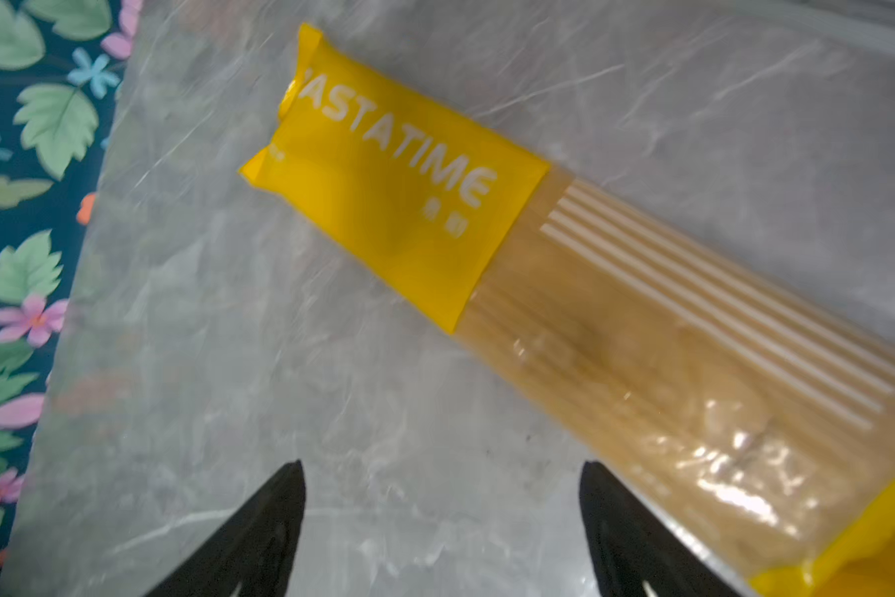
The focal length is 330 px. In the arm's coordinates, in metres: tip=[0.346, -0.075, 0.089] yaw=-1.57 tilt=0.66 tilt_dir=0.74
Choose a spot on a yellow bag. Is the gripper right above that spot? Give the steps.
Yellow bag: at (724, 392)
Where the gripper would land: (507, 400)
Gap right in the picture ≈ 0.076 m
Gap up in the picture ≈ 0.019 m
Picture right, in the arm's axes = (cos(yaw), sin(yaw)) = (cos(-1.57), sin(-1.57)) = (0.001, -1.000)
Picture up, in the arm's axes = (-sin(yaw), cos(yaw)) = (1.000, 0.001)
Move = gap right × picture right + gap up × picture up = 0.076 × (0.001, -1.000) + 0.019 × (1.000, 0.001) = (0.019, -0.076) m
New position = tip + move = (0.346, -0.075) + (0.019, -0.076) = (0.365, -0.151) m
Length of the move = √(0.019² + (-0.076)²) = 0.078 m
Lined up (within 0.02 m)? 0.078 ≥ 0.02, so no
